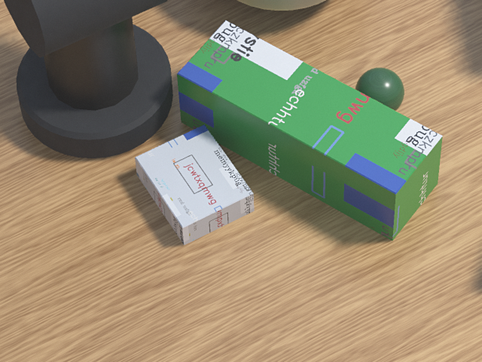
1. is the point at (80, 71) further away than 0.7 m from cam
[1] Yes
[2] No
1
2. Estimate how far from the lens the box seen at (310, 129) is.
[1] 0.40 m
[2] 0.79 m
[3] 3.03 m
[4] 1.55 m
4
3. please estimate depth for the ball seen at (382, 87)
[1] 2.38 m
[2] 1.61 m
2
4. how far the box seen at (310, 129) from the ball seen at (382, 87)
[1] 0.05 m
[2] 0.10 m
2
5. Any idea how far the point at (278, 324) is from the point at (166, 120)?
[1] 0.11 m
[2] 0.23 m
2
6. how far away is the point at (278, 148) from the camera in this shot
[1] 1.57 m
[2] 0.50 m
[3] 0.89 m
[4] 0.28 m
1
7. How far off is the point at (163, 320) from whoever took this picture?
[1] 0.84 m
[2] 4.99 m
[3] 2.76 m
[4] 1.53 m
4
